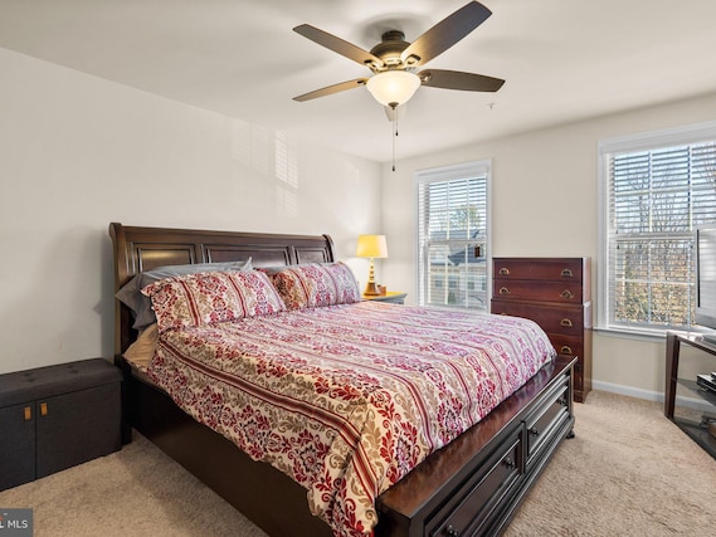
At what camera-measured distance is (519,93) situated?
2.98 m

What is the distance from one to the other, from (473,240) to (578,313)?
147 centimetres

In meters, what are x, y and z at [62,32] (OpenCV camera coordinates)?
(-1.69, -1.35, 2.12)

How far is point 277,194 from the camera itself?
3.87 metres

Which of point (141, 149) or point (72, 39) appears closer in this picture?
point (72, 39)

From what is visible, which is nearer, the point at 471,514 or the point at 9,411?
the point at 471,514

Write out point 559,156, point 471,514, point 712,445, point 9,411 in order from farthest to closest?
point 559,156 > point 712,445 > point 9,411 > point 471,514

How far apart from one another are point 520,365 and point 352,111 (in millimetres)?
2448

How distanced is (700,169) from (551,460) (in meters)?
2.65

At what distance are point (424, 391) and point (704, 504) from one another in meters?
1.70

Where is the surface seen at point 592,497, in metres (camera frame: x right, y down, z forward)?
(1.18, 1.16, 1.95)

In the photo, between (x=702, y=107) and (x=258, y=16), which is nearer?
(x=258, y=16)

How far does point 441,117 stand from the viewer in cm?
347

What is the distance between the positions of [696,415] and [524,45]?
300 centimetres

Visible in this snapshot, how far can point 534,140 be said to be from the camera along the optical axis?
12.7 feet

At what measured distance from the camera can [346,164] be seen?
183 inches

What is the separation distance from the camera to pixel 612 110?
3.32m

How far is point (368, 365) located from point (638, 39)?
2.45 meters

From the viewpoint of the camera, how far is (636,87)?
2.89 m

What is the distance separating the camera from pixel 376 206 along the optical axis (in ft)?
16.8

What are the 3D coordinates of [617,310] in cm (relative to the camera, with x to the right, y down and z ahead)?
(237, 38, 353)

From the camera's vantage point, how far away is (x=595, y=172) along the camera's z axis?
353cm

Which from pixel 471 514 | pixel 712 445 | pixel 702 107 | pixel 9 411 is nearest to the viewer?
pixel 471 514
